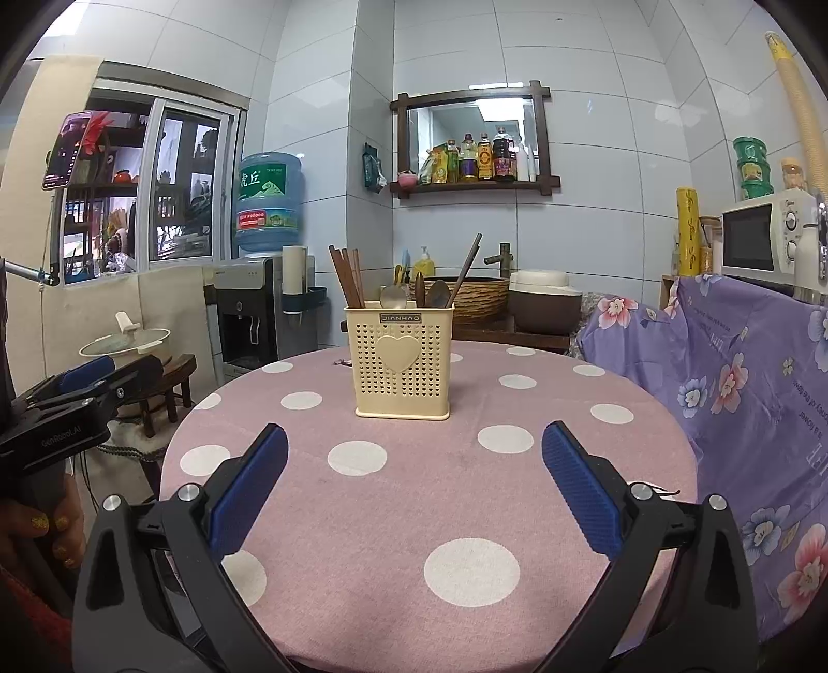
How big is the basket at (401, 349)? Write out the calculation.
Actual span ≈ 13.0 cm
Edges: (351, 358), (449, 362)
Apparent span = √((449 - 351)² + (362 - 358)²) = 98 px
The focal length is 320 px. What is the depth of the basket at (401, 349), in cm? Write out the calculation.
Depth = focal length × actual span / apparent span = 320 × 13.0 / 98 = 42.4 cm
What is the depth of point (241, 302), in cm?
103.2
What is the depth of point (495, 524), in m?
0.23
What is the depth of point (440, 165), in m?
1.26
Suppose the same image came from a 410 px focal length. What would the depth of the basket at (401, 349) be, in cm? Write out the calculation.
Depth = focal length × actual span / apparent span = 410 × 13.0 / 98 = 54.4 cm
